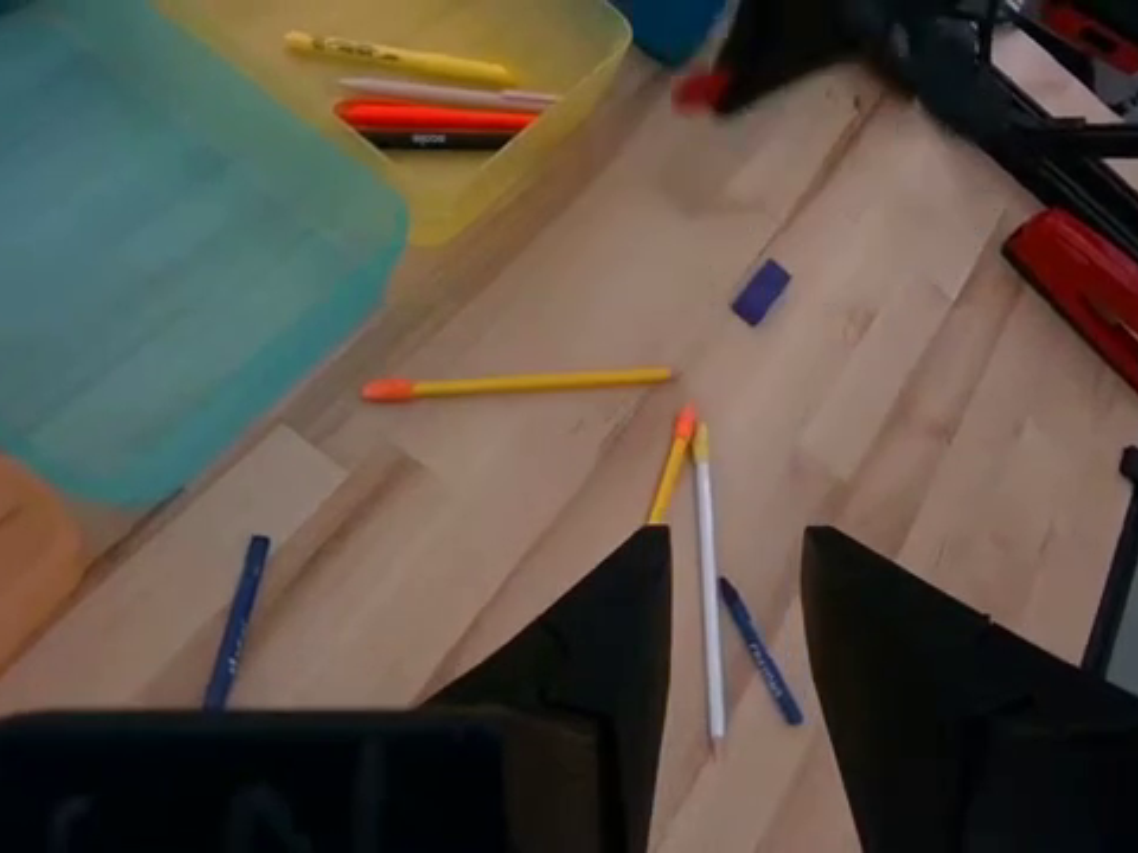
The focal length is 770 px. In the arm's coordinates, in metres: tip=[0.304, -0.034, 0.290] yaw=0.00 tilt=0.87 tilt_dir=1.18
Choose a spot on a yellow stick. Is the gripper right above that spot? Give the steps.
Yellow stick: pixel (688, 413)
Going straight down, the gripper lands at: (445, 722)
Offset right in the image: about 0.117 m
Offset up in the image: about 0.174 m
Image right, in the arm's axes = (cos(yaw), sin(yaw)) = (cos(0.00), sin(0.00)) = (1.000, 0.000)
Image up, in the arm's axes = (-sin(yaw), cos(yaw)) = (0.000, 1.000)
Move = offset right * image right + offset up * image up = 0.117 * (1.000, 0.000) + 0.174 * (0.000, 1.000) = (0.117, 0.174) m
Target = tip + move = (0.304, -0.034) + (0.117, 0.174) = (0.421, 0.140) m
Length of the move = sqrt(0.117^2 + 0.174^2) = 0.210 m
Lined up (within 0.02 m)? 0.210 >= 0.02, so no
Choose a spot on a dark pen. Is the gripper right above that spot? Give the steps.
Dark pen: pixel (769, 671)
Going straight down, the gripper lands at: (445, 722)
Offset right in the image: about 0.168 m
Offset up in the image: about 0.030 m
Image right, in the arm's axes = (cos(yaw), sin(yaw)) = (cos(0.00), sin(0.00)) = (1.000, 0.000)
Image up, in the arm's axes = (-sin(yaw), cos(yaw)) = (0.000, 1.000)
Move = offset right * image right + offset up * image up = 0.168 * (1.000, 0.000) + 0.030 * (0.000, 1.000) = (0.168, 0.030) m
Target = tip + move = (0.304, -0.034) + (0.168, 0.030) = (0.472, -0.004) m
Length of the move = sqrt(0.168^2 + 0.030^2) = 0.171 m
Lined up (within 0.02 m)? 0.171 >= 0.02, so no
